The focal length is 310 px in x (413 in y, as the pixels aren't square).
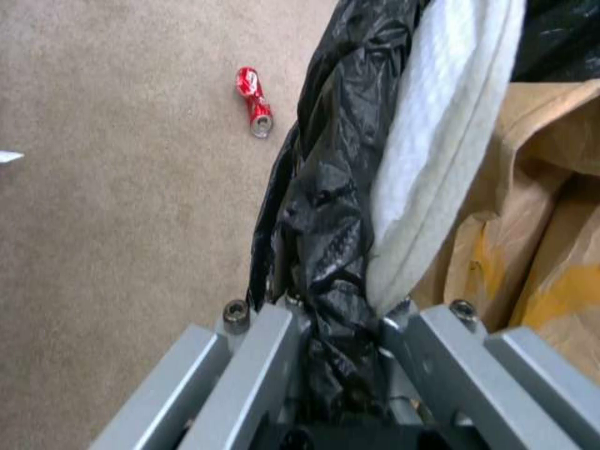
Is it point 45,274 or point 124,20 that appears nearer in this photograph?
point 45,274

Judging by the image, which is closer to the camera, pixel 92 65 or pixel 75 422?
pixel 75 422

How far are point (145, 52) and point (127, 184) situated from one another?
0.914ft

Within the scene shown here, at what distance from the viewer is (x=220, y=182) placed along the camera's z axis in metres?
0.628

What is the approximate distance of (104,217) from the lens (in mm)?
496

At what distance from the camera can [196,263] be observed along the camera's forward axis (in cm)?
53.6

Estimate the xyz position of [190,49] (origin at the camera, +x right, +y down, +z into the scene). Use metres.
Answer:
(-0.272, -0.321, 0.751)

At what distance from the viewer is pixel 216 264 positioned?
1.807 ft

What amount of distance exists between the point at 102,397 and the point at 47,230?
20.7 cm

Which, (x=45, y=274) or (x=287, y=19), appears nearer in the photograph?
(x=45, y=274)

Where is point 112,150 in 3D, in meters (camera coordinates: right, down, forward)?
(-0.340, -0.099, 0.551)

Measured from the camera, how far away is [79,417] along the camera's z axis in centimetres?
38.1

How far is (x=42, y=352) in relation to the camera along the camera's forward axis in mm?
391

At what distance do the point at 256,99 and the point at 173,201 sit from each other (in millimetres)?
279

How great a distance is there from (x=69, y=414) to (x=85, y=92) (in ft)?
1.405

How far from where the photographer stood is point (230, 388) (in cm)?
6.7

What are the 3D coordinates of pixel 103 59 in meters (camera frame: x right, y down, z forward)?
(-0.405, -0.252, 0.624)

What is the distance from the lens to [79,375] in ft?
1.307

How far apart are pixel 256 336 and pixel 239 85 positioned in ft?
2.336

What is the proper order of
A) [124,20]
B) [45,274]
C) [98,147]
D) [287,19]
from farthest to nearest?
[287,19], [124,20], [98,147], [45,274]

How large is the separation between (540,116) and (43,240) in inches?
22.48

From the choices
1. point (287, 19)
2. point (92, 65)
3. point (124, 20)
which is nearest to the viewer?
point (92, 65)

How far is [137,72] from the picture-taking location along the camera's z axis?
0.648m
